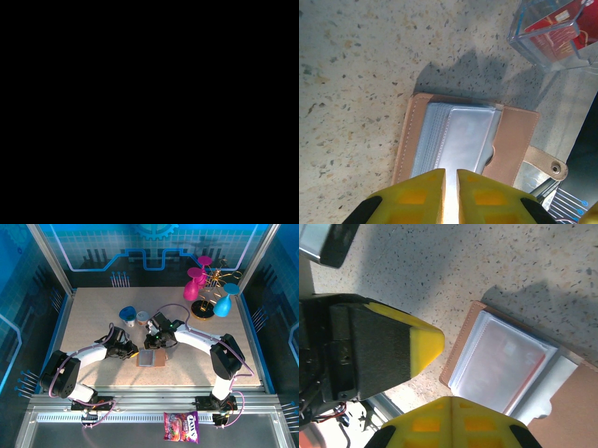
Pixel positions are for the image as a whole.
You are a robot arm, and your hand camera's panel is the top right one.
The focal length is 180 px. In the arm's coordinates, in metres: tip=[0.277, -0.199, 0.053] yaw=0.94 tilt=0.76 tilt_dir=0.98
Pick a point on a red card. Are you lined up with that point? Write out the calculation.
Red card: pixel (556, 32)
Going straight down, the gripper lands at: (413, 148)
Gap right in the picture: about 0.125 m
Gap up in the picture: about 0.065 m
Picture right, in the arm's axes = (cos(yaw), sin(yaw)) = (cos(0.94), sin(0.94)) = (0.590, 0.808)
Picture up, in the arm's axes = (-sin(yaw), cos(yaw)) = (-0.808, 0.590)
Move = gap right * picture right + gap up * picture up = 0.125 * (0.590, 0.808) + 0.065 * (-0.808, 0.590) = (0.021, 0.139) m
New position = tip + move = (0.277, -0.199) + (0.021, 0.139) = (0.298, -0.060) m
Length of the move = sqrt(0.021^2 + 0.139^2) = 0.141 m
Lined up (within 0.02 m)? 0.141 >= 0.02, so no
